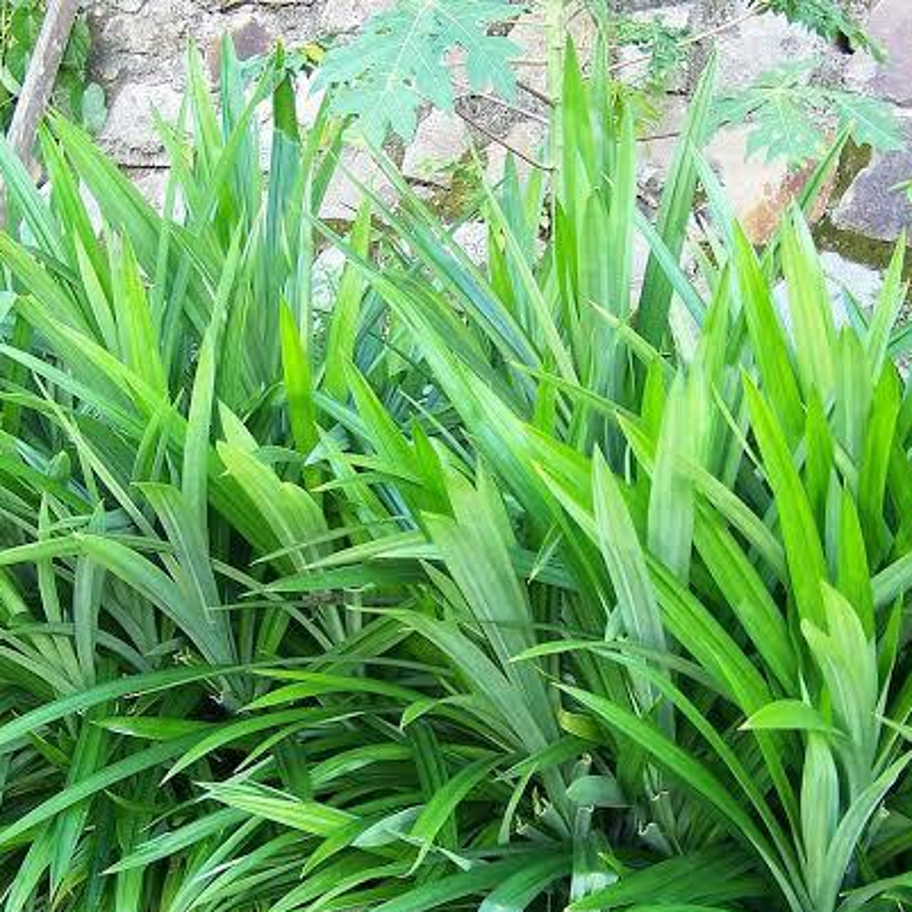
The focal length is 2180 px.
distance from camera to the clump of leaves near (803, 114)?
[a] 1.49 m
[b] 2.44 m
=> [b]
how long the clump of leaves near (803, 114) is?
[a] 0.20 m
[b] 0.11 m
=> [a]
